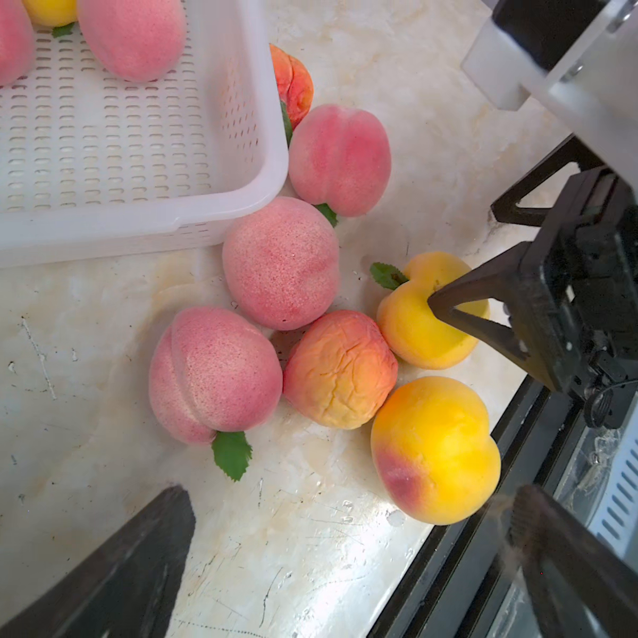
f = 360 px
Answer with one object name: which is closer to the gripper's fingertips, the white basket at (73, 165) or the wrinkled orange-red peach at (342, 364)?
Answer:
the wrinkled orange-red peach
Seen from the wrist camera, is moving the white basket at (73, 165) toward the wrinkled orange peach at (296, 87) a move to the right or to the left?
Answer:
right
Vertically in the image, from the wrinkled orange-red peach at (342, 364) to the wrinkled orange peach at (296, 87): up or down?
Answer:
up
